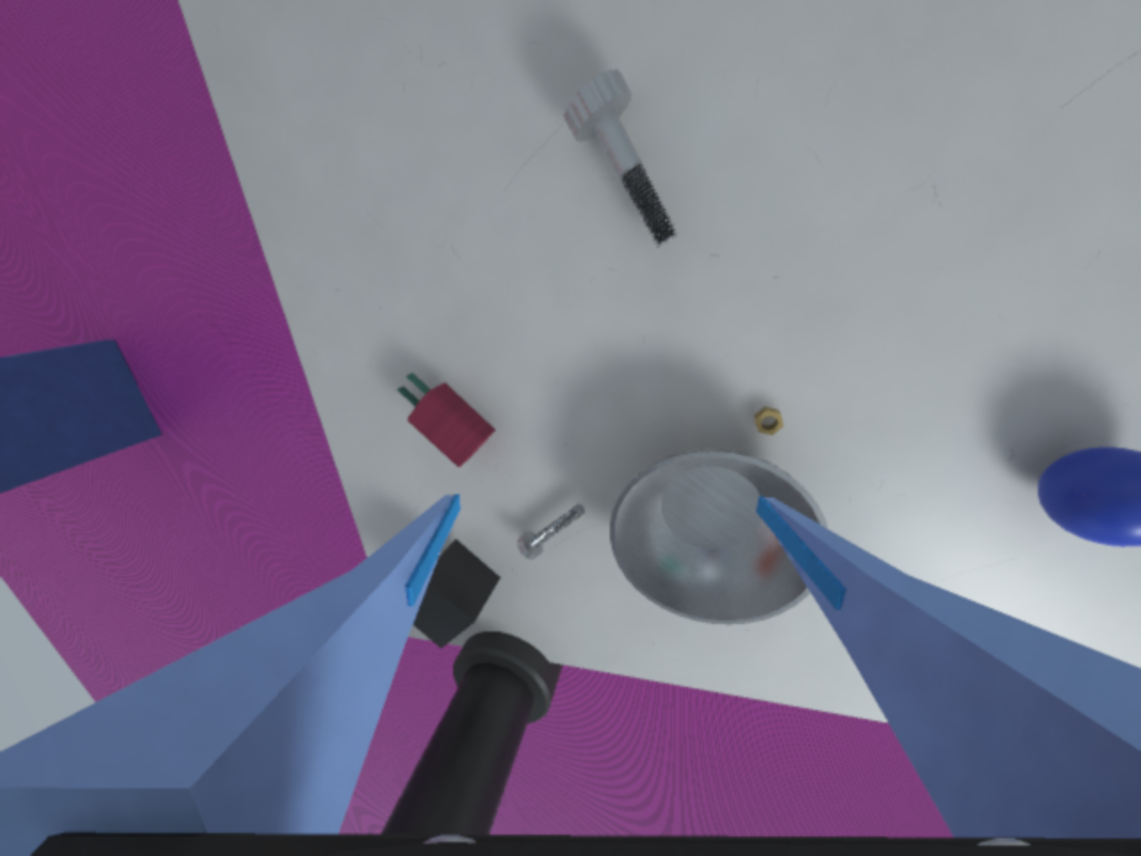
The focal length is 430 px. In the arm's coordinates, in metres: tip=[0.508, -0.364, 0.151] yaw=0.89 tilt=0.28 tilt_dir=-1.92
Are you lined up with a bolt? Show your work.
Bolt: pixel (603, 120)
Spot straight below the gripper: (658, 357)
Offset right in the picture ≈ -0.031 m
Offset up in the picture ≈ 0.106 m
Picture right, in the arm's axes = (cos(yaw), sin(yaw)) = (cos(0.89), sin(0.89)) = (0.629, 0.777)
Picture up, in the arm's axes = (-sin(yaw), cos(yaw)) = (-0.777, 0.629)
Move = offset right × picture right + offset up × picture up = -0.031 × (0.629, 0.777) + 0.106 × (-0.777, 0.629) = (-0.102, 0.043) m
New position = tip + move = (0.508, -0.364) + (-0.102, 0.043) = (0.406, -0.321) m
Distance to move = √((-0.102)² + 0.043²) = 0.111 m
Lined up (within 0.02 m)? 0.111 ≥ 0.02, so no
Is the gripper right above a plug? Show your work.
Plug: pixel (446, 421)
Spot straight below the gripper: (658, 357)
Offset right in the picture ≈ -0.122 m
Offset up in the picture ≈ -0.043 m
Picture right, in the arm's axes = (cos(yaw), sin(yaw)) = (cos(0.89), sin(0.89)) = (0.629, 0.777)
Picture up, in the arm's axes = (-sin(yaw), cos(yaw)) = (-0.777, 0.629)
Move = offset right × picture right + offset up × picture up = -0.122 × (0.629, 0.777) + (-0.043) × (-0.777, 0.629) = (-0.043, -0.122) m
New position = tip + move = (0.508, -0.364) + (-0.043, -0.122) = (0.465, -0.486) m
Distance to move = √((-0.043)² + (-0.122)²) = 0.129 m
Lined up (within 0.02 m)? 0.129 ≥ 0.02, so no
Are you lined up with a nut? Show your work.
Nut: pixel (771, 427)
Spot straight below the gripper: (658, 357)
Offset right in the picture ≈ 0.063 m
Offset up in the picture ≈ -0.034 m
Picture right, in the arm's axes = (cos(yaw), sin(yaw)) = (cos(0.89), sin(0.89)) = (0.629, 0.777)
Picture up, in the arm's axes = (-sin(yaw), cos(yaw)) = (-0.777, 0.629)
Move = offset right × picture right + offset up × picture up = 0.063 × (0.629, 0.777) + (-0.034) × (-0.777, 0.629) = (0.066, 0.028) m
New position = tip + move = (0.508, -0.364) + (0.066, 0.028) = (0.574, -0.336) m
Distance to move = √(0.066² + 0.028²) = 0.072 m
Lined up (within 0.02 m)? 0.072 ≥ 0.02, so no
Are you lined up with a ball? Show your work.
Ball: pixel (1095, 494)
Spot straight below the gripper: (658, 357)
Offset right in the picture ≈ 0.183 m
Offset up in the picture ≈ -0.036 m
Picture right, in the arm's axes = (cos(yaw), sin(yaw)) = (cos(0.89), sin(0.89)) = (0.629, 0.777)
Picture up, in the arm's axes = (-sin(yaw), cos(yaw)) = (-0.777, 0.629)
Move = offset right × picture right + offset up × picture up = 0.183 × (0.629, 0.777) + (-0.036) × (-0.777, 0.629) = (0.143, 0.120) m
New position = tip + move = (0.508, -0.364) + (0.143, 0.120) = (0.651, -0.244) m
Distance to move = √(0.143² + 0.120²) = 0.187 m
Lined up (within 0.02 m)? 0.187 ≥ 0.02, so no
